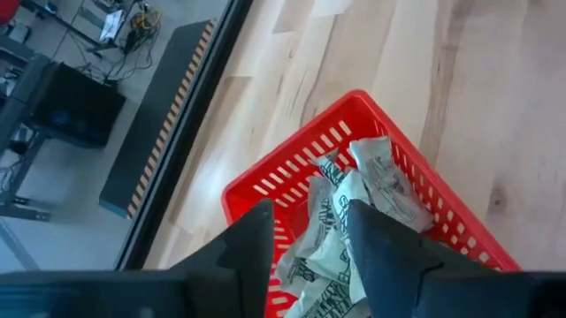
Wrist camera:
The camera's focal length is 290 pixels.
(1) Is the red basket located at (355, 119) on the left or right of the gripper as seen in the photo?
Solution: Confirmed: right.
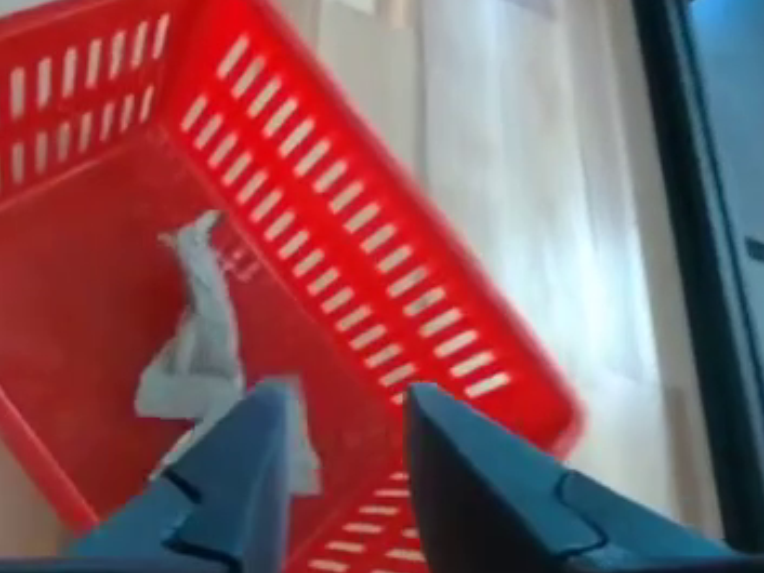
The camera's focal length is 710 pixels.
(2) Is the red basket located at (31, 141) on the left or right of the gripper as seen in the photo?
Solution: Confirmed: left.
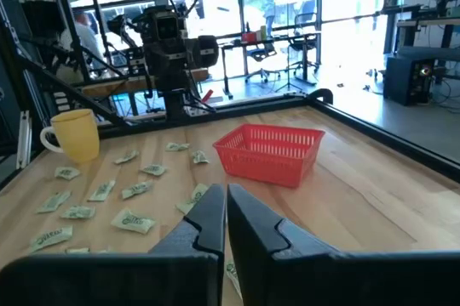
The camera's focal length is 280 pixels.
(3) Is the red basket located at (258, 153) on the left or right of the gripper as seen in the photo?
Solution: Confirmed: right.
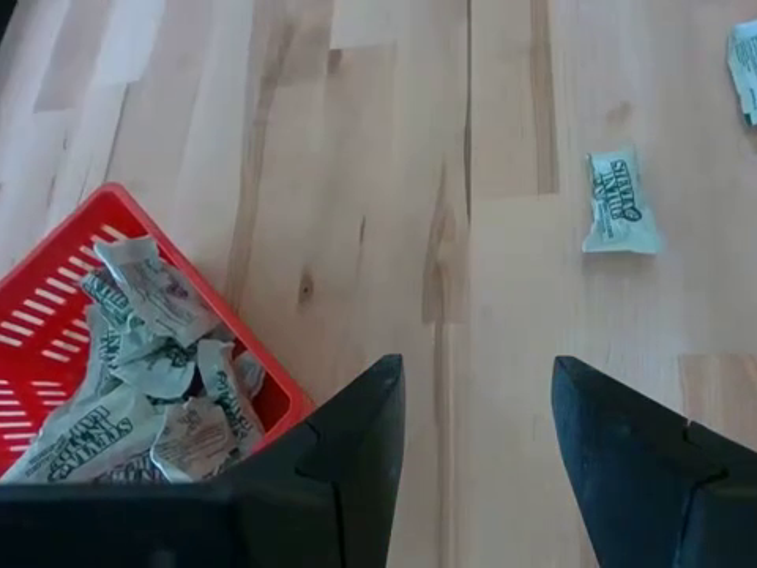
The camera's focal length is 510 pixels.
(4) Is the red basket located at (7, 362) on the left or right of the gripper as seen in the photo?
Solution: Confirmed: left.
